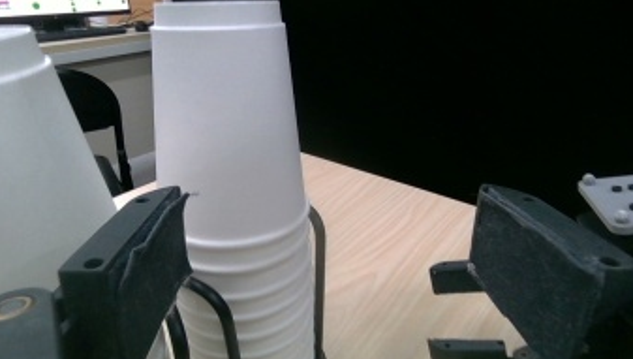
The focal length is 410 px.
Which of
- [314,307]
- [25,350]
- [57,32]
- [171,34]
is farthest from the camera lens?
[57,32]

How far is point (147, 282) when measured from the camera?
77mm

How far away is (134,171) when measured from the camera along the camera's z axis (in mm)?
1736

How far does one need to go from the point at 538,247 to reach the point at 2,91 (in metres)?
0.134

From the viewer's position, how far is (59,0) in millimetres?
1556

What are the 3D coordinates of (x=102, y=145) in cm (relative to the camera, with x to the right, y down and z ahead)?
(-84.2, -13.3, 154.7)

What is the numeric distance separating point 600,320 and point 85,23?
80.71 inches

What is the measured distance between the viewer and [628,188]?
8.90 inches

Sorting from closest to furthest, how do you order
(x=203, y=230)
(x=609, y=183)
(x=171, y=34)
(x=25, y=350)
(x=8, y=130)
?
1. (x=25, y=350)
2. (x=8, y=130)
3. (x=171, y=34)
4. (x=203, y=230)
5. (x=609, y=183)

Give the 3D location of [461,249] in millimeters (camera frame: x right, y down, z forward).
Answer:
(154, 74, 445)

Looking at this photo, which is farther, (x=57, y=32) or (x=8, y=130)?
(x=57, y=32)

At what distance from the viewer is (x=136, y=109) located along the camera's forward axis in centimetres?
164.9

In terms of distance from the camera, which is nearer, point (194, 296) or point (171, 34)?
point (171, 34)

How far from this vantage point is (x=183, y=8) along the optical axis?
166 millimetres

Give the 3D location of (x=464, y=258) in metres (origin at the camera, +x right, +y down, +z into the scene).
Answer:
(0.153, 0.082, 0.432)

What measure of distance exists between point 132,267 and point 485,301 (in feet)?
1.204

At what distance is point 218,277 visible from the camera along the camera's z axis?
20.3 centimetres

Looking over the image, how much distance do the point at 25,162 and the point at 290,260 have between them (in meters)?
0.138

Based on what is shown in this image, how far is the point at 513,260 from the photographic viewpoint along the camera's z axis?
8.8 centimetres

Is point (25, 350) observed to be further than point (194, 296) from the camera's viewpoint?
No

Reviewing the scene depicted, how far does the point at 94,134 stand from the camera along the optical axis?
1512mm

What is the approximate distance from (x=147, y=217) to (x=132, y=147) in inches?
69.92

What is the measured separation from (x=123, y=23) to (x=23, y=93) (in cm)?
197.9
